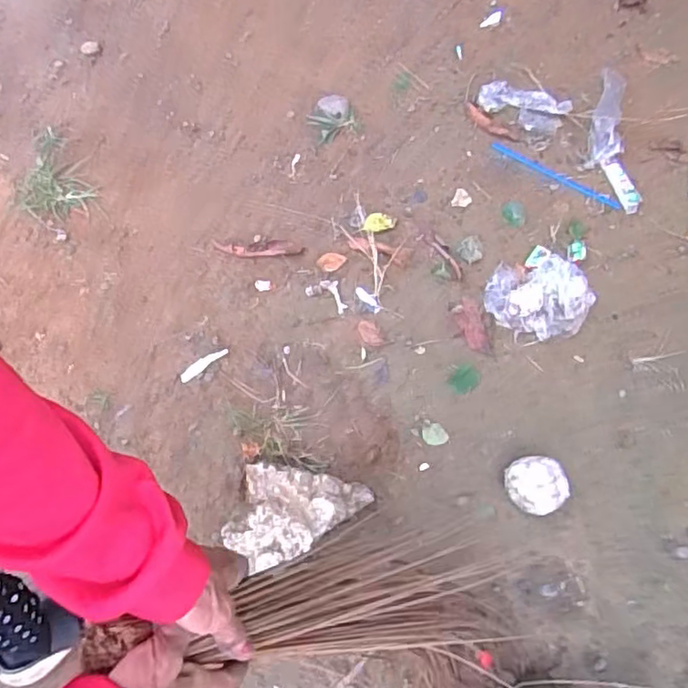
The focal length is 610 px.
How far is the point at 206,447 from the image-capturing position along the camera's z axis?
3.187 ft

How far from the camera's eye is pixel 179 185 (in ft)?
3.811

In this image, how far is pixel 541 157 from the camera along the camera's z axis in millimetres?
1158

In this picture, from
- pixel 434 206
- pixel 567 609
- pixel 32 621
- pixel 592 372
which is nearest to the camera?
pixel 32 621

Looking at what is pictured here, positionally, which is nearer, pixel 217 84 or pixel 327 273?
pixel 327 273

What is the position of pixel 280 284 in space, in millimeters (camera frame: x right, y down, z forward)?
(-114, -106, 1074)

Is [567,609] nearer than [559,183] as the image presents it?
Yes

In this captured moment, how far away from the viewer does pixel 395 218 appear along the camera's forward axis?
43.90 inches

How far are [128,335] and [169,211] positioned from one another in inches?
10.28

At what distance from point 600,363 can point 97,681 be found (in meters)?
0.889

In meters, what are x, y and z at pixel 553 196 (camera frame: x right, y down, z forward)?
(0.392, -0.277, 1.133)

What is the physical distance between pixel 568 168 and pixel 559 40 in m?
0.330

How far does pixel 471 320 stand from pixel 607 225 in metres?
0.325

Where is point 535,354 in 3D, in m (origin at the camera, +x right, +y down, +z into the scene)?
(0.319, 0.017, 1.029)

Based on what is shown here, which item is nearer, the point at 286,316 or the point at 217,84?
the point at 286,316

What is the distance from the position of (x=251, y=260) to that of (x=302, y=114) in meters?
0.355

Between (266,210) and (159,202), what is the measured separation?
0.694ft

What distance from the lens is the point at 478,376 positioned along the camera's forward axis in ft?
3.326

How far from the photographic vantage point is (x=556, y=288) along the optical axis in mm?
1046

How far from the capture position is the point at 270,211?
1.125 m

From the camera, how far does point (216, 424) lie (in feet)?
3.237

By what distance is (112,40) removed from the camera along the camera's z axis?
1291mm

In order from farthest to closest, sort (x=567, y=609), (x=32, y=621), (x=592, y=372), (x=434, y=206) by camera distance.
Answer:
(x=434, y=206), (x=592, y=372), (x=567, y=609), (x=32, y=621)
